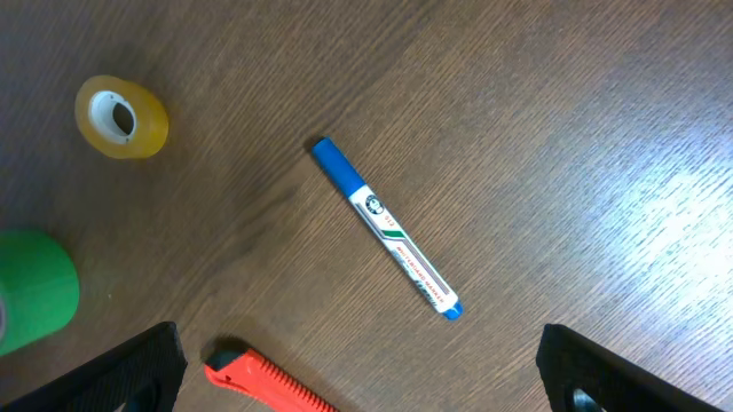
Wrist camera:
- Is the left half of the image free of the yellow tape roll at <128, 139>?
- No
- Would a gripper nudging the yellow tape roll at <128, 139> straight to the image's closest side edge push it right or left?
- Left
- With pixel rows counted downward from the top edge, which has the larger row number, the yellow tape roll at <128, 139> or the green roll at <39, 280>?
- The green roll
